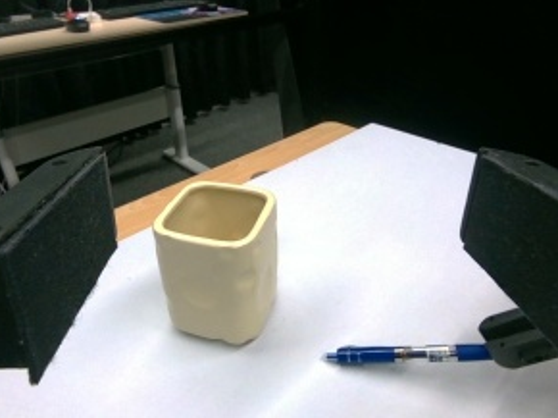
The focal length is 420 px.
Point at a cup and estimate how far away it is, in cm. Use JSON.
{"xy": [216, 224], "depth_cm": 37.6}
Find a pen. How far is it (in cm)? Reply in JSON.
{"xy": [447, 353], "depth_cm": 29.8}
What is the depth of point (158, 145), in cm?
229.3
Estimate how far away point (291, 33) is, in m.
1.58
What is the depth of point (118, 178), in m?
1.98
